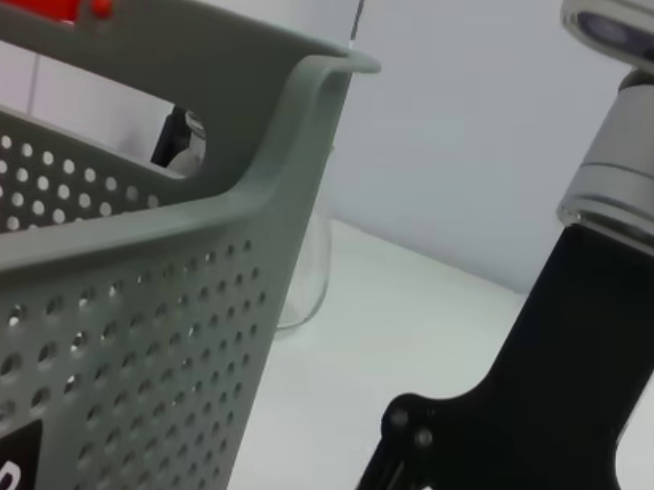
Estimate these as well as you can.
deeper object, the point at (236, 50) vs the point at (632, 221):
The point at (236, 50).
depth of the point at (493, 122):
0.838 metres.
viewer distance to the point at (426, 335):
0.662 metres.
